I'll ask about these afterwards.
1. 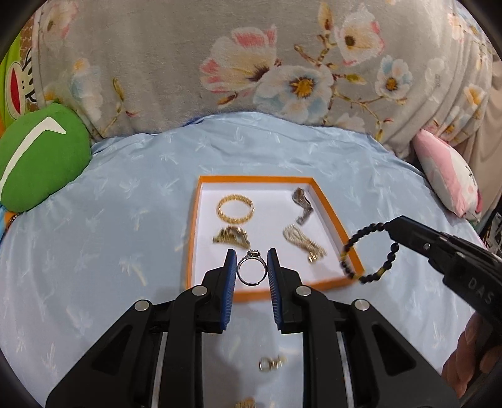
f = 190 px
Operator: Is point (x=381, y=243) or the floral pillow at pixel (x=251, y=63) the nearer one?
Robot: Point (x=381, y=243).
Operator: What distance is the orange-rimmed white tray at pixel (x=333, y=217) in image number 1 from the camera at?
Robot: 0.278 m.
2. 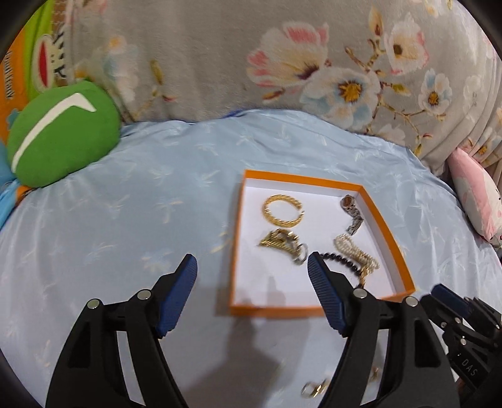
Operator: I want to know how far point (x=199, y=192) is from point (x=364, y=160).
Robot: 0.364 m.
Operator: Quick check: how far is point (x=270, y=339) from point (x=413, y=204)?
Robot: 0.401 m.
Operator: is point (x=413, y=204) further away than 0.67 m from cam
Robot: No.
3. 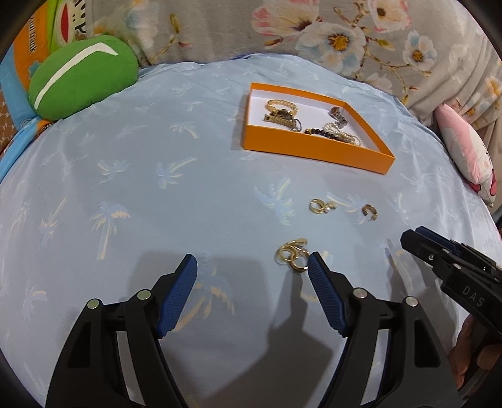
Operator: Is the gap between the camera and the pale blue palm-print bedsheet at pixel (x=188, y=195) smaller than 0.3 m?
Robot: Yes.
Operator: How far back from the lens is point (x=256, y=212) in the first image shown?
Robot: 0.306 m.
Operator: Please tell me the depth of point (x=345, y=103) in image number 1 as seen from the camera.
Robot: 0.470 m.
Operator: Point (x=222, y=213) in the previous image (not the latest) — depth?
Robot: 0.256 m.
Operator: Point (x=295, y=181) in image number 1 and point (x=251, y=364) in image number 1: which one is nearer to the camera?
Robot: Point (x=251, y=364) in image number 1.
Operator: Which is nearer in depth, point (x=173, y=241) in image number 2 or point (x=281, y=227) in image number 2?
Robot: Point (x=173, y=241) in image number 2.
